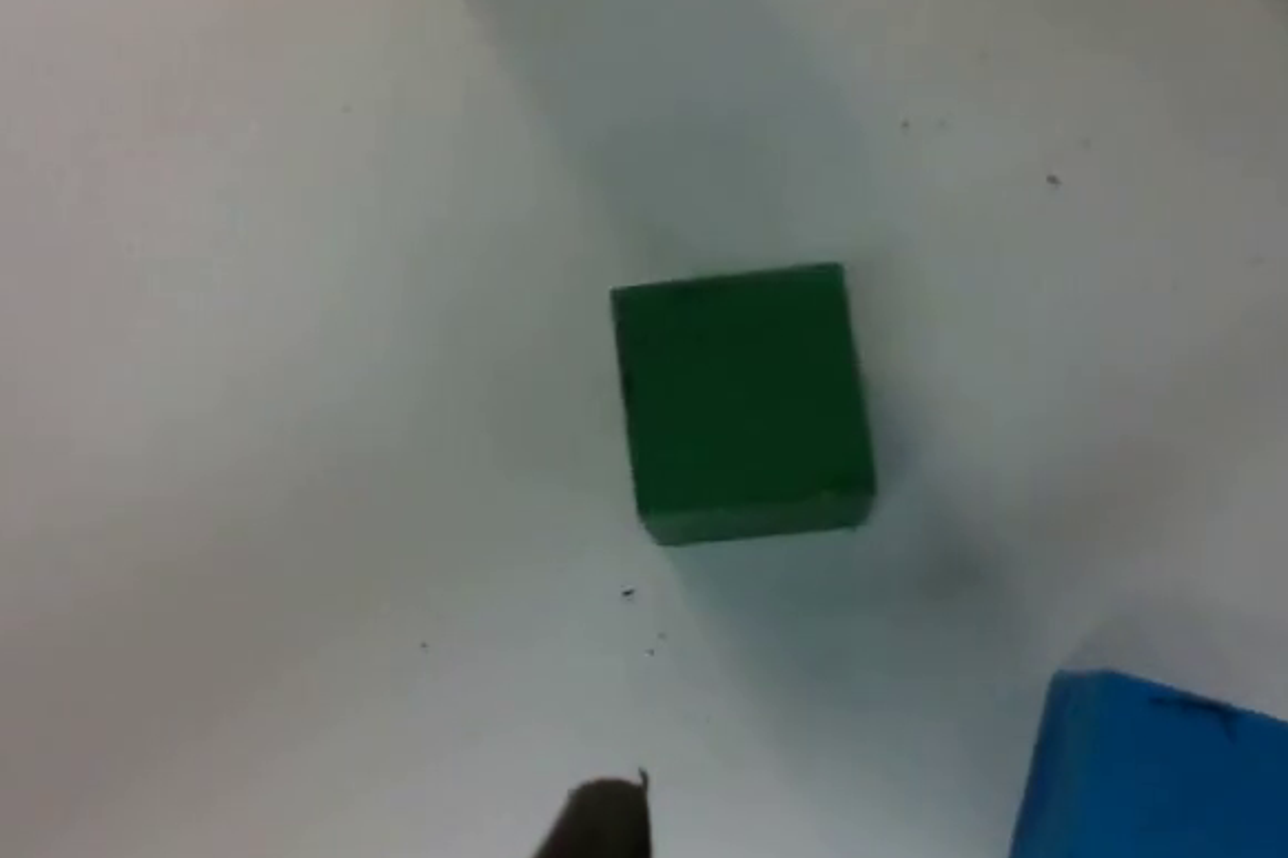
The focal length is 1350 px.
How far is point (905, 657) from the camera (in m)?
0.312
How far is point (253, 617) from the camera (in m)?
0.320
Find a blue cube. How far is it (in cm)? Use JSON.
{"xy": [1180, 830], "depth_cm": 25.6}
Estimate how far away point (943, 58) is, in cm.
33.8
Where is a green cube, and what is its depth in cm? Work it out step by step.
Location: (739, 402)
Opposite edges: (627, 420), (862, 392)
Size in pixels = √((862 - 627)² + (420 - 392)²) = 237 px
True size ≈ 4.9 cm
Depth = focal length · true size / size in pixels = 1350 · 4.9 / 237 = 27.9 cm
